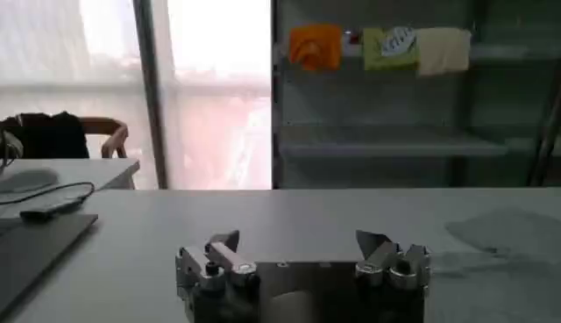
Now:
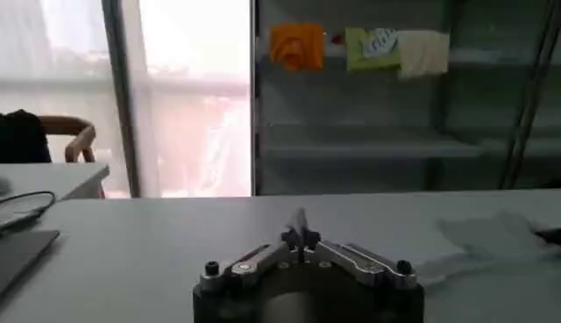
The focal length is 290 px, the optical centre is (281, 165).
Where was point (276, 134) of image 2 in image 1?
[295, 133]
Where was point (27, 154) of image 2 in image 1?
[69, 150]
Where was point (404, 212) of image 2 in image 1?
[411, 207]
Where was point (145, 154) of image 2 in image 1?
[173, 152]
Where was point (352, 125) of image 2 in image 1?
[372, 124]
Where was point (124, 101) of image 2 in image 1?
[153, 102]
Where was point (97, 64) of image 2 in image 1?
[130, 68]
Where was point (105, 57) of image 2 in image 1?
[137, 60]
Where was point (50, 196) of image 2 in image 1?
[90, 186]
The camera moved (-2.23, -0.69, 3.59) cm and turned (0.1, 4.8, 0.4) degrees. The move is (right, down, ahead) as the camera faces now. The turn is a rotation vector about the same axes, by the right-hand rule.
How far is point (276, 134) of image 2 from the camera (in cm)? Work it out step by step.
Same point in image 1: (295, 133)
Lens distortion: small
With the camera's turn undone = (295, 133) rotated by (-0.1, -4.8, -0.4) degrees = (270, 134)
Parallax in x = 270 - 276 = -6 px, too small to triangulate
Depth: about 123.9 cm
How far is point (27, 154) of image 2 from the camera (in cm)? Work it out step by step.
Same point in image 1: (69, 150)
Lens distortion: small
With the camera's turn undone = (69, 150) rotated by (-0.1, -4.8, -0.4) degrees = (29, 151)
Parallax in y = 151 - 154 = -3 px, too small to triangulate
Depth: about 131.8 cm
